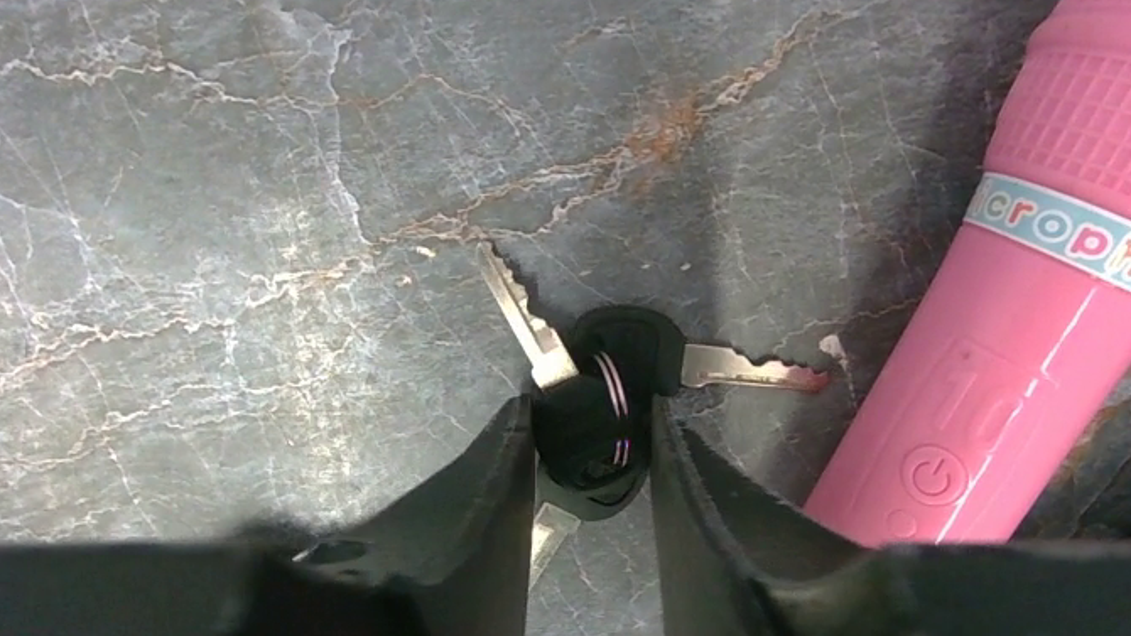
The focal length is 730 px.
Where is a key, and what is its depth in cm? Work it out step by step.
Location: (552, 366)
Edge pixels: (492, 247), (559, 382)
Apparent span = √((559 − 492)² + (382 − 247)²) = 151 px
Physical span ≈ 3.0 cm
Depth = focal length × physical span / apparent span = 730 × 3.0 / 151 = 14.5 cm
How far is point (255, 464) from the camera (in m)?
0.155
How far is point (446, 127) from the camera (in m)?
0.138
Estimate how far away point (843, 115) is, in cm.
13.9
